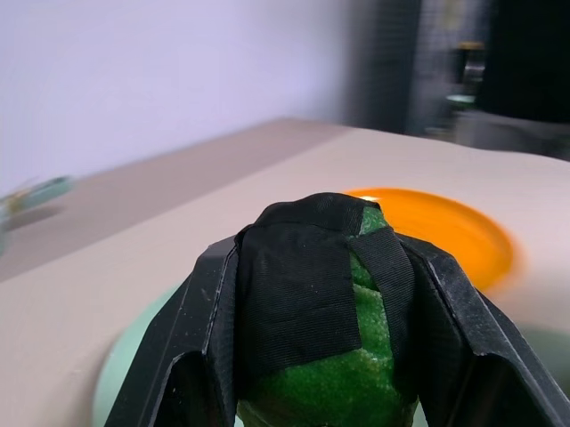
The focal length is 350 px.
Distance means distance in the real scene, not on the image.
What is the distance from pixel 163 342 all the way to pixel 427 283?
2.01 inches

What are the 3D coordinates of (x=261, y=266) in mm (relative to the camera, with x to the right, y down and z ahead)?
(-5, 11, 77)

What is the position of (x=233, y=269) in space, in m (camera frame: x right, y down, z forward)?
(-0.012, 0.013, 0.082)

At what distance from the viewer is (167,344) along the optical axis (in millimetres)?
60

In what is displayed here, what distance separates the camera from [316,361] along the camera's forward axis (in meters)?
0.066

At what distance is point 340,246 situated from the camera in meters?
0.077

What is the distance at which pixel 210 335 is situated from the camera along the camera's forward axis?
6.1 cm

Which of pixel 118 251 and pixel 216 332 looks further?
pixel 118 251

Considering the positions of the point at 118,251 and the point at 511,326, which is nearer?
the point at 511,326

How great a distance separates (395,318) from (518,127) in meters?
1.026

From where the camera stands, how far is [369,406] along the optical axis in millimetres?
65

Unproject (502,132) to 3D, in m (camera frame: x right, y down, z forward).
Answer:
(0.563, -0.213, 0.898)

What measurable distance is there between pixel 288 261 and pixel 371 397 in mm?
31

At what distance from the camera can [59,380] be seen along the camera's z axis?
0.676 feet

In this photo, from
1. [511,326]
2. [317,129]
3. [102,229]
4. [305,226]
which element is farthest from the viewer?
[317,129]

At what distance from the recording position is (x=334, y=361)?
0.215 feet

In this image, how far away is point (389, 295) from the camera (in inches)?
2.78

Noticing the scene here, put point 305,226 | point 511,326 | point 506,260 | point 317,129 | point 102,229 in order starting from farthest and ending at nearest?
1. point 317,129
2. point 102,229
3. point 506,260
4. point 305,226
5. point 511,326

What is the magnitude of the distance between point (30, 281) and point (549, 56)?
111.6 centimetres

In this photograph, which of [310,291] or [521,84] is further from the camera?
[521,84]

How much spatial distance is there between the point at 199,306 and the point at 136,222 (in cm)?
36.2

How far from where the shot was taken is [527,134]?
88.1cm

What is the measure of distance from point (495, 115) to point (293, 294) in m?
1.037
